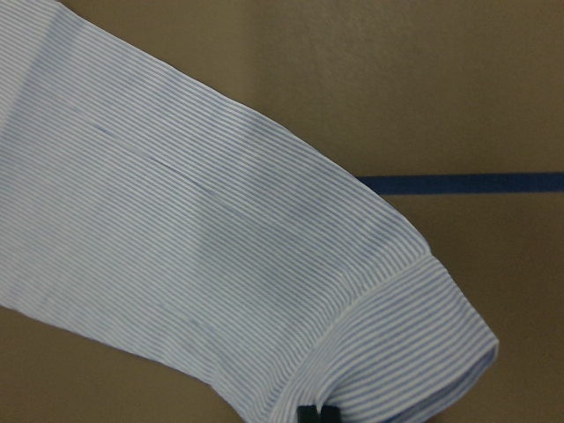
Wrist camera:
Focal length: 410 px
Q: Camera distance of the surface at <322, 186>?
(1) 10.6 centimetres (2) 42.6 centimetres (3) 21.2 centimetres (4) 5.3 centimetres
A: 3
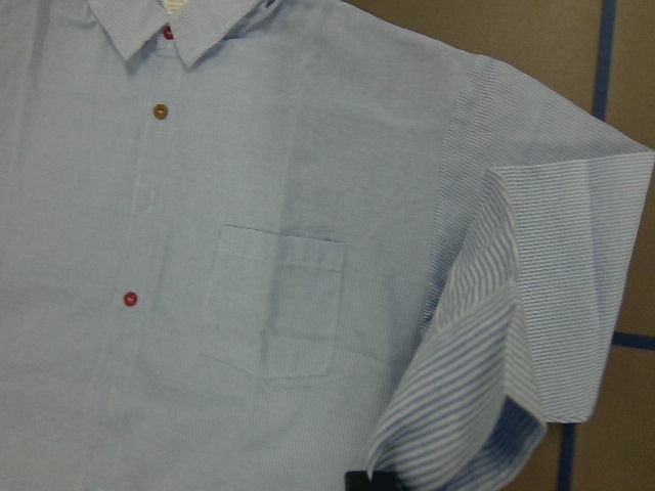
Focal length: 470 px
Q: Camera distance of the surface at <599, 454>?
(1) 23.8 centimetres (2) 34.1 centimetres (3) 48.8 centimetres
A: 2
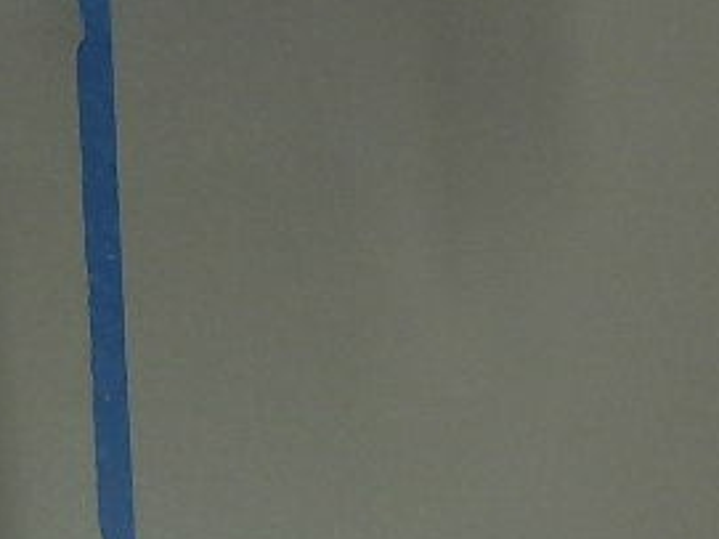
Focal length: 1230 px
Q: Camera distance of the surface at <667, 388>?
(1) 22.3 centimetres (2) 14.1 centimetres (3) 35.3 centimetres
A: 3
